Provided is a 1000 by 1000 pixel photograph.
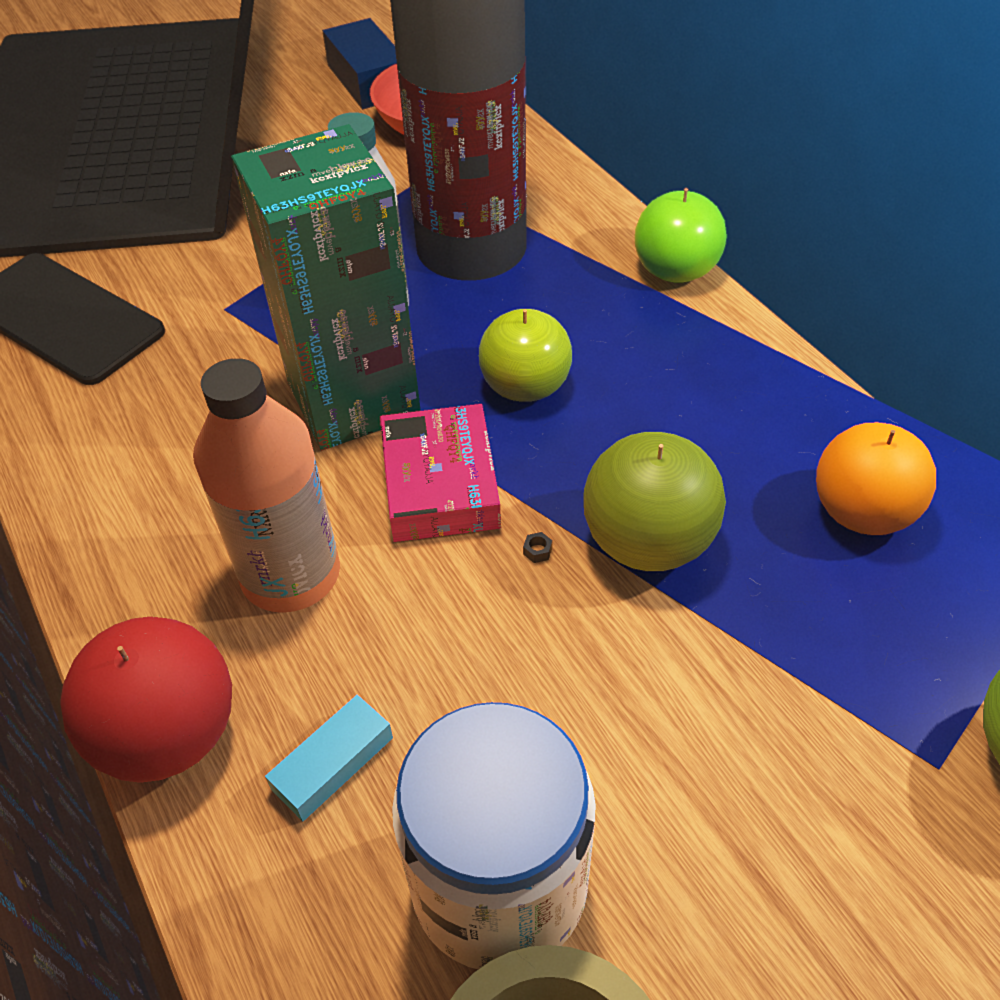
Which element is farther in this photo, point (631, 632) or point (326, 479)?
point (326, 479)

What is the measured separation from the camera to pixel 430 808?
1.416 feet

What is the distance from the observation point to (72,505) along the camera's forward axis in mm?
685

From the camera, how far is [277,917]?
516mm

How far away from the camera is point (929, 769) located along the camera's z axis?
55.5cm

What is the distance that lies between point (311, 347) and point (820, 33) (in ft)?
2.44

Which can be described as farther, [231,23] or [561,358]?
[231,23]

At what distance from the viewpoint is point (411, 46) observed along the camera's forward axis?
68.6 centimetres

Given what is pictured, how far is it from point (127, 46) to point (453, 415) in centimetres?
62.1

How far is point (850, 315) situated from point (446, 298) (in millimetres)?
625

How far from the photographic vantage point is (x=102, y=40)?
3.450ft

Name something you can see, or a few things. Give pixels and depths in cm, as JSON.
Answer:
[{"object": "nut", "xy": [537, 540], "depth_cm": 65.2}, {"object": "phone", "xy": [72, 319], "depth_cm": 79.0}]

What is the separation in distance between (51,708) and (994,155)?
1.35 m

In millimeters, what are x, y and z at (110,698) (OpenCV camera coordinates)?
(-187, 96, 511)

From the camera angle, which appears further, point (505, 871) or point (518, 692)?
point (518, 692)

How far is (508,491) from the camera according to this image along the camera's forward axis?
0.68m

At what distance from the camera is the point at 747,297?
79.8cm

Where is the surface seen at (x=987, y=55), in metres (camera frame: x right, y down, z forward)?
(0.430, -0.392, 0.937)
